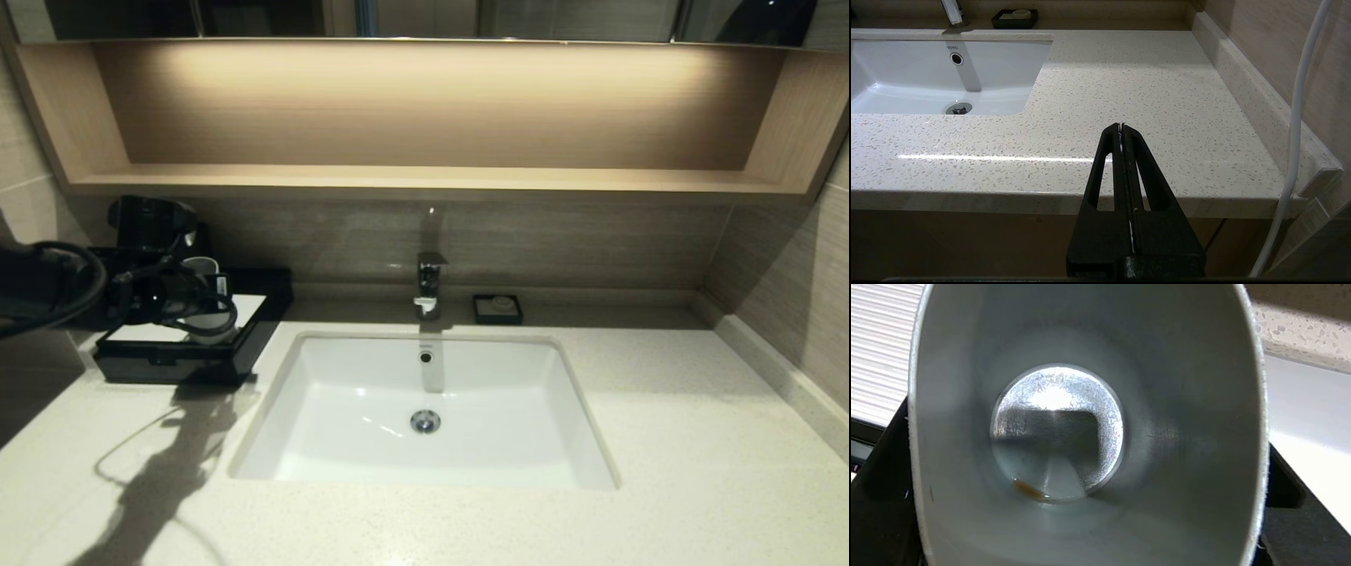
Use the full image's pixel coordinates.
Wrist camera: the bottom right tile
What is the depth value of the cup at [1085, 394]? 16.7 centimetres.
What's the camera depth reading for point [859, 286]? 19.9 centimetres.
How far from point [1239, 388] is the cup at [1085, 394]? 8.1 centimetres.
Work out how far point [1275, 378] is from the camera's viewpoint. 32.6 centimetres.
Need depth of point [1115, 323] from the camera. 13.3 centimetres.
